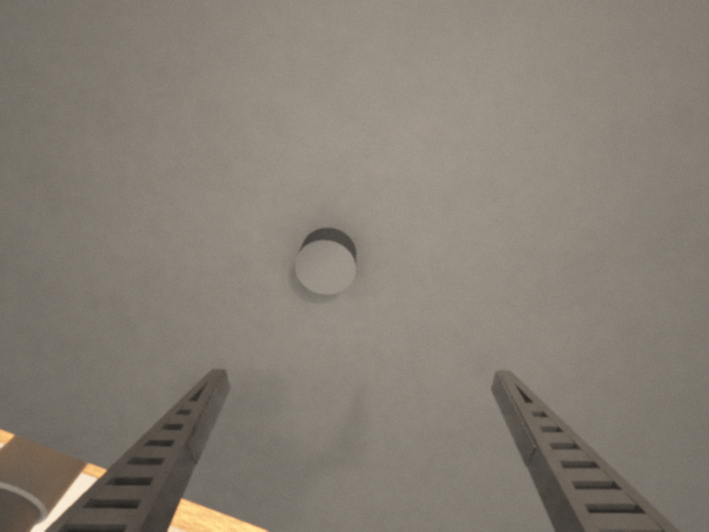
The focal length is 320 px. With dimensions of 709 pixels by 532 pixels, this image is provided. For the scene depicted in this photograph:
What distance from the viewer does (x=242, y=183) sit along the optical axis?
20.7cm

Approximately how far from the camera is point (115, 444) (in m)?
0.330

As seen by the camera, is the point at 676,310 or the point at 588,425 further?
the point at 588,425

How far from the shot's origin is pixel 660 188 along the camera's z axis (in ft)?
0.666

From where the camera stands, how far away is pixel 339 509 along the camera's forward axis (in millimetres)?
373

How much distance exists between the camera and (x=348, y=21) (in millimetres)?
168

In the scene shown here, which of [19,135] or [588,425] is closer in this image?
[19,135]

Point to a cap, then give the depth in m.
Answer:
(326, 261), 0.205 m

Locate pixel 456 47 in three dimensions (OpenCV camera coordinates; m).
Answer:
(0.055, -0.117, 0.172)

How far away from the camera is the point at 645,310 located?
24.4 centimetres

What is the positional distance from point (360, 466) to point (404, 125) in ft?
1.072

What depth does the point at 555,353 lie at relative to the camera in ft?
0.865

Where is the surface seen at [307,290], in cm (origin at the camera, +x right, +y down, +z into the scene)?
(-3.5, 1.9, 24.2)

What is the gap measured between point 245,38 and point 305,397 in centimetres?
27.0

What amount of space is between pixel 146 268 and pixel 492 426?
327 millimetres

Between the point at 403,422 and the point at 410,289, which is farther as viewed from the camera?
the point at 403,422

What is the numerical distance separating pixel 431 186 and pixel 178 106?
159mm

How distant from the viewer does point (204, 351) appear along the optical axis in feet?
0.891
